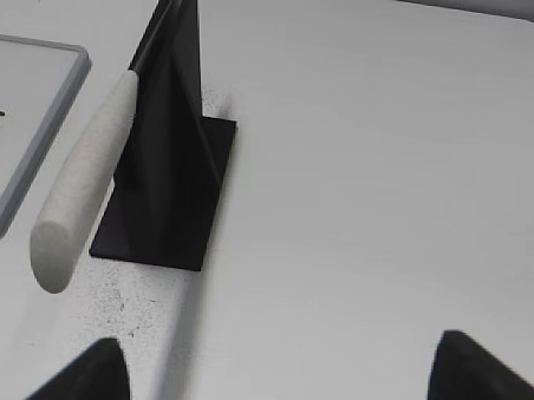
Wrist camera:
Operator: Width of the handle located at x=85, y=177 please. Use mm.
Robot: About 22 mm across.
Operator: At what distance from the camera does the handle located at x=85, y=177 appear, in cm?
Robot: Estimated at 25.6 cm.
